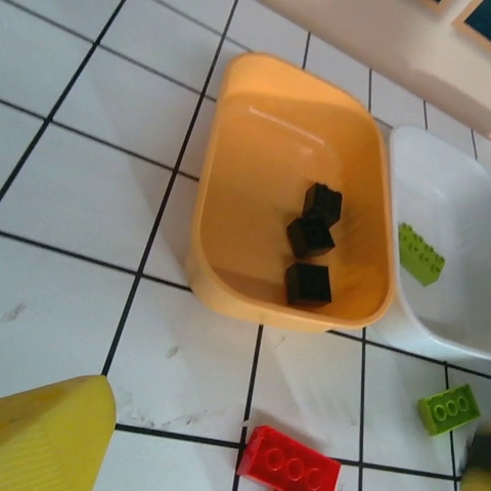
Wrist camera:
If the gripper's fingertips can travel only 9 in, is the orange container at (288, 132) out of reach?
Options: No | Yes
Answer:
Yes
Taking the orange container at (288, 132) as reference, does the white container at (467, 314) lie to the right or left of it in the picture?
Options: right | left
Answer:
right
is the green brick at (452, 408) to the right of the robot's gripper?
Options: No | Yes
Answer:
Yes
